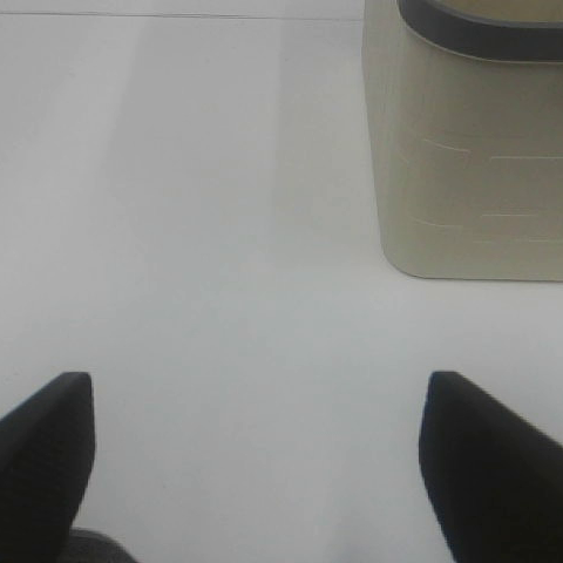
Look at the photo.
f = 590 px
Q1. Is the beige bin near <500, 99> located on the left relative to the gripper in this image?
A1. no

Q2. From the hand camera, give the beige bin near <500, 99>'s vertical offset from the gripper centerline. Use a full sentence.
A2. In the wrist camera image, the vertical offset of the beige bin near <500, 99> from the gripper's pointing line is 4.1 cm up.

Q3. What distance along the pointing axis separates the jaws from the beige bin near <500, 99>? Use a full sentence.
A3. Along the tool axis, the beige bin near <500, 99> sits beyond the tool tip by 21.1 cm.

